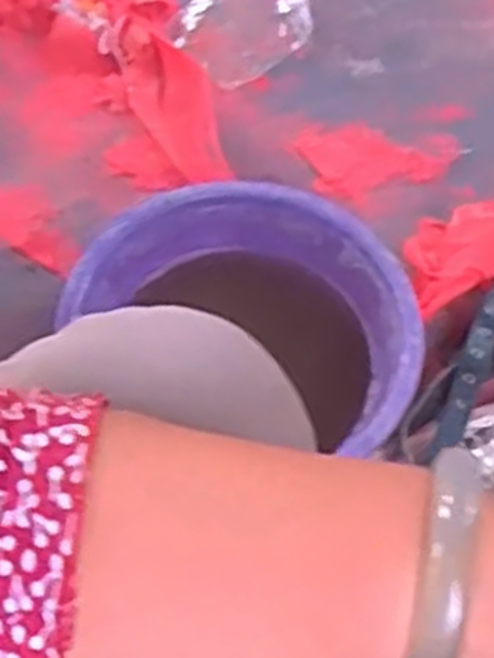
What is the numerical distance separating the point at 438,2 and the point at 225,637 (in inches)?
40.01

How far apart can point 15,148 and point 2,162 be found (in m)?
0.02

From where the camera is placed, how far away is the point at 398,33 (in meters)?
1.11

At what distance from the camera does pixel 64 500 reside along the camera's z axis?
0.950 ft

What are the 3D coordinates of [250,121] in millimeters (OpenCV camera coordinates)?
(4, -227, 1072)

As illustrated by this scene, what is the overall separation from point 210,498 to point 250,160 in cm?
80.4

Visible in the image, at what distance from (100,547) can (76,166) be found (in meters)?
0.80

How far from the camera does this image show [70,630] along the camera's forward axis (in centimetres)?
28.6

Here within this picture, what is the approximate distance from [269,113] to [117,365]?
0.72 meters

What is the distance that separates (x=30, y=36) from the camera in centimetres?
111.8

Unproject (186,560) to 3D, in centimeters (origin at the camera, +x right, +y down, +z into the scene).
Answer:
(-1.7, 6.6, 28.7)

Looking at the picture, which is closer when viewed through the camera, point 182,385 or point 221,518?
point 221,518

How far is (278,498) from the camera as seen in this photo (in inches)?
11.50

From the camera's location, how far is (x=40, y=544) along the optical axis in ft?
0.94

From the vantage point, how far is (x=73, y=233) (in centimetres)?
101.0

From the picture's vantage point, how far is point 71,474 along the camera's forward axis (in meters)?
0.29

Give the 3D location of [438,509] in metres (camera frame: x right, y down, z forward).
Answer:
(0.054, 0.051, 0.278)

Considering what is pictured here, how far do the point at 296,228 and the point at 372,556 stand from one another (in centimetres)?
63.8

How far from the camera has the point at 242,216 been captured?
0.89 m
